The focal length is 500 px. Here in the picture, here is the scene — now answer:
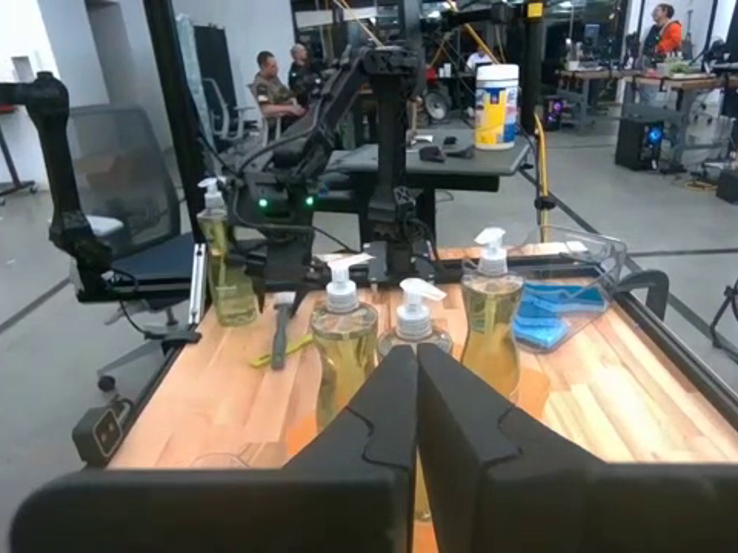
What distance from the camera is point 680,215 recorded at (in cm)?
368.0

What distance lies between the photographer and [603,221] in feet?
12.04

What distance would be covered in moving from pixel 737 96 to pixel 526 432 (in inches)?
220.58

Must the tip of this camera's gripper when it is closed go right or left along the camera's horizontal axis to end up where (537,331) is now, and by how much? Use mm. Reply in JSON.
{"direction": "right", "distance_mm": 244}

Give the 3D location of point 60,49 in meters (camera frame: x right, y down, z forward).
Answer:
(-3.140, -2.311, 5.043)

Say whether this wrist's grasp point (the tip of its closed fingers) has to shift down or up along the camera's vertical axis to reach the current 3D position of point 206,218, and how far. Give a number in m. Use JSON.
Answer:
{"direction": "up", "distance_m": 0.111}

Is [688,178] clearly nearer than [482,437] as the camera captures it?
No

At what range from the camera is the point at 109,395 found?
2.07m

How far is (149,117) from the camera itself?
2120mm

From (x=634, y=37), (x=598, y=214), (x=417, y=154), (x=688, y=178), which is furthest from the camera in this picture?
(x=634, y=37)

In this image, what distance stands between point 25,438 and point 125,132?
49.05 inches

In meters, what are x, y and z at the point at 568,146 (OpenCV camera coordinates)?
(2.386, -1.556, 5.957)

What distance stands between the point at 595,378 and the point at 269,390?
1.450 ft

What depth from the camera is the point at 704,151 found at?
4651 mm

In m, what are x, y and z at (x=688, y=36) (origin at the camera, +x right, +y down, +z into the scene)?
(3.262, -2.459, 5.057)

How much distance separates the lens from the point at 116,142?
6.575 ft

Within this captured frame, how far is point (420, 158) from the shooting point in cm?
129.9

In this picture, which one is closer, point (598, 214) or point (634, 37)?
point (598, 214)

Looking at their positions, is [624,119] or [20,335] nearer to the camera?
[20,335]

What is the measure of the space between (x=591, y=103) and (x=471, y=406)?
7.11 m

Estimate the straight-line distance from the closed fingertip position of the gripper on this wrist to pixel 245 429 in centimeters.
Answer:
55.9

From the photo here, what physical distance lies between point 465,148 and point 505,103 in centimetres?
15.2

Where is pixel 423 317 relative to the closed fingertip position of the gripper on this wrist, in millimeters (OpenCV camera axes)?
(32, 13, 280)

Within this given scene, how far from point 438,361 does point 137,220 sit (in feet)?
7.36

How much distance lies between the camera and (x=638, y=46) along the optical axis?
5.29 m

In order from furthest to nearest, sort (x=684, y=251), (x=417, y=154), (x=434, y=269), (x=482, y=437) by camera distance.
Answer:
(x=684, y=251) > (x=417, y=154) > (x=434, y=269) > (x=482, y=437)

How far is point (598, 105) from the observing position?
6.25 m
